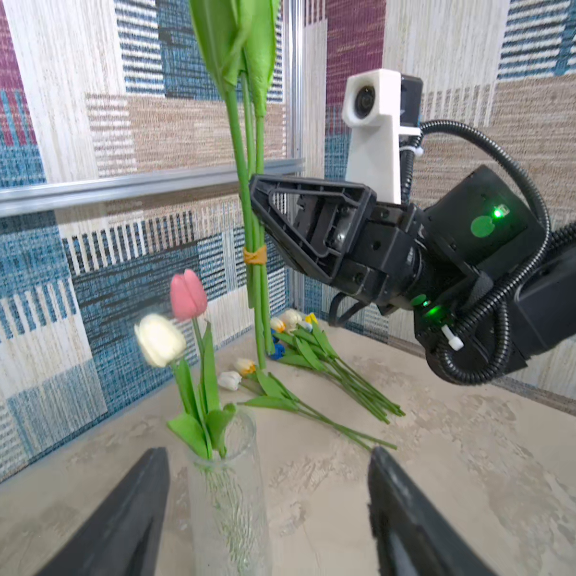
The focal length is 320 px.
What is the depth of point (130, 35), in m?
0.50
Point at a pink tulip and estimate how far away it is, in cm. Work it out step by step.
Pixel: (188, 294)
Edges: (180, 274), (194, 317)
Apparent span = sqrt((194 - 180)^2 + (317 - 274)^2) = 45 px
Real span ≈ 4.2 cm
Depth = focal length * real span / apparent span = 320 * 4.2 / 45 = 29.9 cm
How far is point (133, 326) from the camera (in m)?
0.63
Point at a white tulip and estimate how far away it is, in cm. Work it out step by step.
Pixel: (162, 342)
Edges: (144, 317), (173, 360)
Apparent span = sqrt((173 - 144)^2 + (360 - 317)^2) = 52 px
Real span ≈ 4.2 cm
Depth = focal length * real span / apparent span = 320 * 4.2 / 52 = 25.8 cm
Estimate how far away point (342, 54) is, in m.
0.70
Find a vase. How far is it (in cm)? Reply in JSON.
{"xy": [226, 485], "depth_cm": 27.8}
